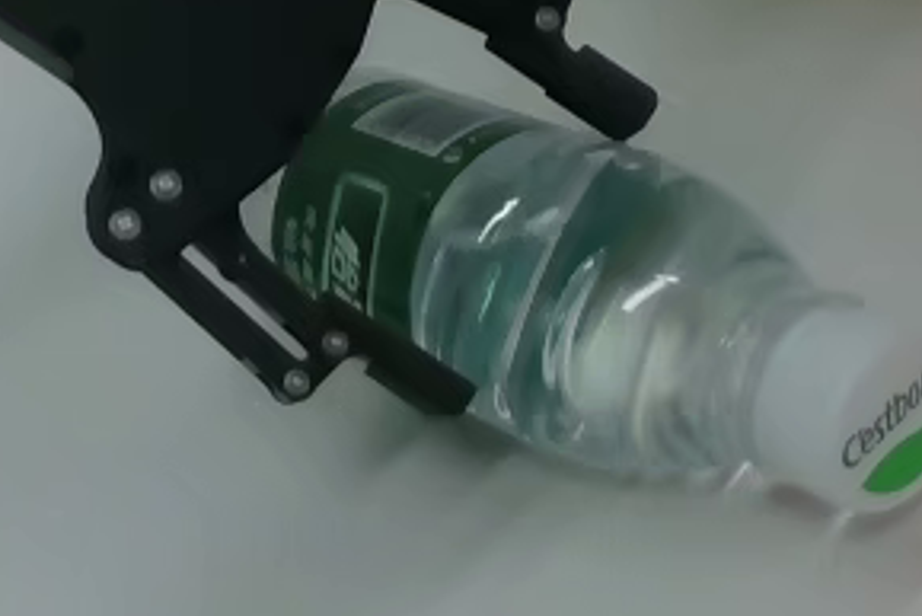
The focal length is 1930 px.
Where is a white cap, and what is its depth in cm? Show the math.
Location: (853, 419)
Endpoints: (820, 497), (892, 326)
Size in the image = sqrt((892 - 820)^2 + (497 - 326)^2) = 186 px
True size ≈ 3.1 cm
Distance = focal length * true size / size in the image = 1930 * 3.1 / 186 = 32.2 cm
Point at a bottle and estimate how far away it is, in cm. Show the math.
Location: (626, 317)
Endpoints: (545, 449), (690, 176)
Size in the image = sqrt((690 - 545)^2 + (449 - 176)^2) = 309 px
True size ≈ 5.6 cm
Distance = focal length * true size / size in the image = 1930 * 5.6 / 309 = 35.0 cm
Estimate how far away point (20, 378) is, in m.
0.523
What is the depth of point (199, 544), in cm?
43.1
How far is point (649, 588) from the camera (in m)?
0.353
